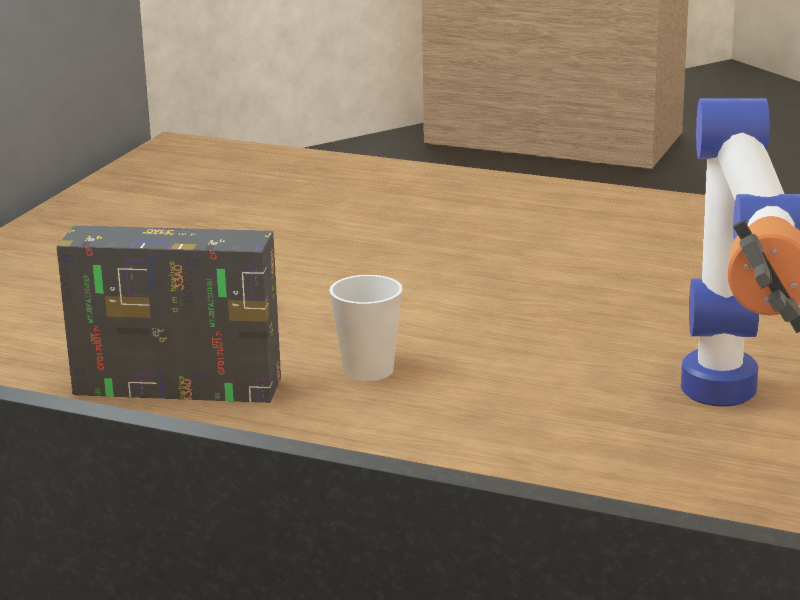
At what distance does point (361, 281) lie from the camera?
186.1 cm

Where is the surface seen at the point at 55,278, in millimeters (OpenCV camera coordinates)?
(-427, -27, 2120)

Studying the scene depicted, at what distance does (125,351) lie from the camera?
1.79 meters

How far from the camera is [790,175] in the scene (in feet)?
16.08

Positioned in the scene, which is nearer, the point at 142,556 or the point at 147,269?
the point at 142,556

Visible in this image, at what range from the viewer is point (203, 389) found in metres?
1.80

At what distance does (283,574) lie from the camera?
125.7 cm

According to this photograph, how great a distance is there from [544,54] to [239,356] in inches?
130.96

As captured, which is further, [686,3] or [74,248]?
[686,3]

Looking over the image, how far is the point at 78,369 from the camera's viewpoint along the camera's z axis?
181.0 cm

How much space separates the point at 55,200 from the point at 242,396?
2.296ft

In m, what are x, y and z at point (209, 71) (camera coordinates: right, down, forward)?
(-0.552, -0.662, 4.963)

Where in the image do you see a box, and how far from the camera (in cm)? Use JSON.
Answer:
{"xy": [170, 313], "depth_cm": 177.0}

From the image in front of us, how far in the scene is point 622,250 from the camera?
2.17 m

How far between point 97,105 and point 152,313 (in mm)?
830

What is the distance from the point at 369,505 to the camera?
1202 mm

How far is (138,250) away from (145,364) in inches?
5.09

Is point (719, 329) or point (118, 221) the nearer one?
point (719, 329)
